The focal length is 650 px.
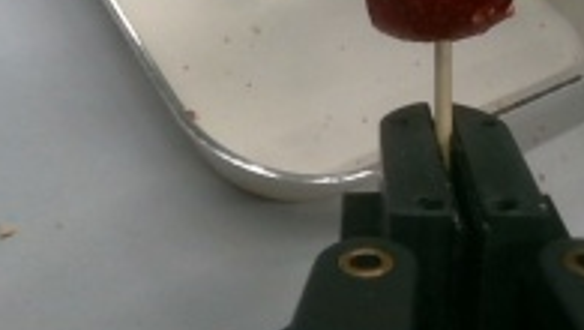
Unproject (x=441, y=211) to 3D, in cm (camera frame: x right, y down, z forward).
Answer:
(1.7, 0.5, 7.4)

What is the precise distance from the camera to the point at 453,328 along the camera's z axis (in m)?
0.079

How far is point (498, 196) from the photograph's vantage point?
7.5 cm

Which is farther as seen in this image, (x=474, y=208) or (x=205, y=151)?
(x=205, y=151)

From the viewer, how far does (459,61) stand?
184 mm

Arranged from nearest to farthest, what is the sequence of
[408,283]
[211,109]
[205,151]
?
[408,283], [205,151], [211,109]

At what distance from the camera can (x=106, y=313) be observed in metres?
0.126

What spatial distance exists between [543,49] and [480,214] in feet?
0.468

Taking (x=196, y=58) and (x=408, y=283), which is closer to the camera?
(x=408, y=283)

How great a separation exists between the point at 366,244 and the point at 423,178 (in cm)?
1.4

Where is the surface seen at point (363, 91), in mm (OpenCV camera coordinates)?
(19, -19, 169)

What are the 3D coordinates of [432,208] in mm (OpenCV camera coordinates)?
(17, 5, 77)

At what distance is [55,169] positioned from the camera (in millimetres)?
142

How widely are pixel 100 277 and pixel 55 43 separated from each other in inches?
2.51

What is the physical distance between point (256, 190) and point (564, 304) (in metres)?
0.086

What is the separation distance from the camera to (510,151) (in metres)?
0.084

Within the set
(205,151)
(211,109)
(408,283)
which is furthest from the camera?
(211,109)

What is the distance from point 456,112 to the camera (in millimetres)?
95

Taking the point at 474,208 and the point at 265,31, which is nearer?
the point at 474,208

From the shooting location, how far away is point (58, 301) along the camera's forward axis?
4.94 inches

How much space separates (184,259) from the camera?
0.442 ft

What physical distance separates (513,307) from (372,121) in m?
0.096
